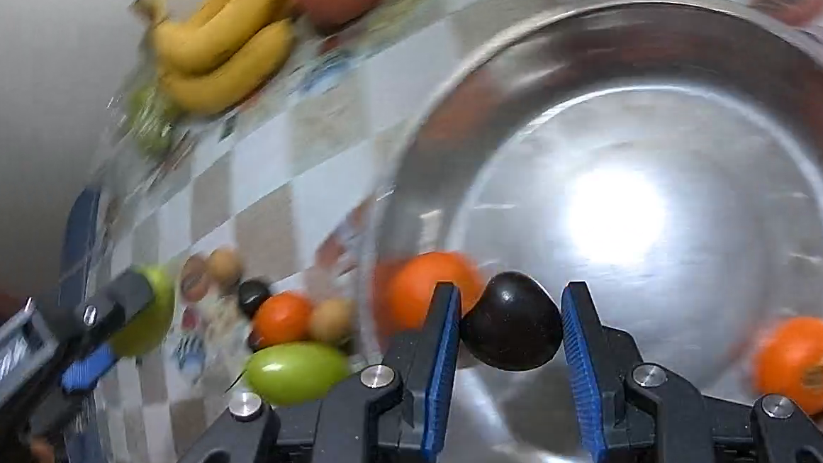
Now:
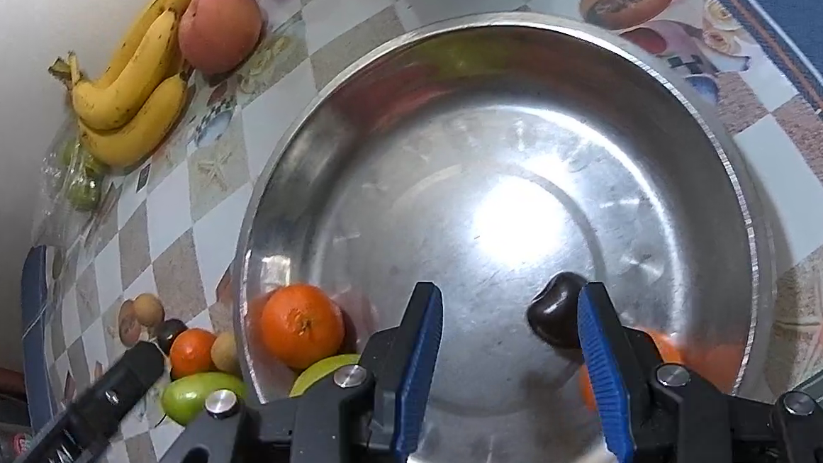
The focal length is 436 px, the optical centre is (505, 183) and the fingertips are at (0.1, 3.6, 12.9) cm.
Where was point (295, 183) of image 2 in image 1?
[443, 143]
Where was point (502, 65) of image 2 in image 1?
[679, 46]
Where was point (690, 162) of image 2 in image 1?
out of view
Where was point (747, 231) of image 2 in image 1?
out of view
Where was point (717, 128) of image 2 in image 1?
out of view
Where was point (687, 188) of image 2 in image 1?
out of view
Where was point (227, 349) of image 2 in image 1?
[335, 317]
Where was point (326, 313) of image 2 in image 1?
[469, 285]
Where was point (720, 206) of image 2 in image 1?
out of view
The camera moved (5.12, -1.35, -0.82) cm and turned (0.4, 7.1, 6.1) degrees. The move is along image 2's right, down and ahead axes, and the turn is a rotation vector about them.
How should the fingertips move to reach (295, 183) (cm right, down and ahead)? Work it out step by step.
Same point in image 1: (443, 143)
Lens distortion: too large to triangulate
Depth: about 20.5 cm
Right of the camera: about -10.7 cm
Down from the camera: about 0.0 cm
Offset = (right, down, depth) - fingertips = (-10.7, 0.0, 20.5) - (0.1, 3.6, 12.9) = (-10.8, -3.6, 7.6) cm
Between the fingers? no
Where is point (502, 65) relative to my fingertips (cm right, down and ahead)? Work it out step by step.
Same point in image 1: (679, 46)
Lens distortion: too large to triangulate
Depth: about 19.8 cm
Right of the camera = (x - centre x) * depth / focal length = (502 - 505) * 19.8 / 436 = -0.1 cm
Down from the camera = (y - centre y) * depth / focal length = (65 - 183) * 19.8 / 436 = -5.4 cm
Offset = (right, down, depth) - fingertips = (-0.1, -5.4, 19.8) - (0.1, 3.6, 12.9) = (-0.2, -9.0, 6.9) cm
Between the fingers? no
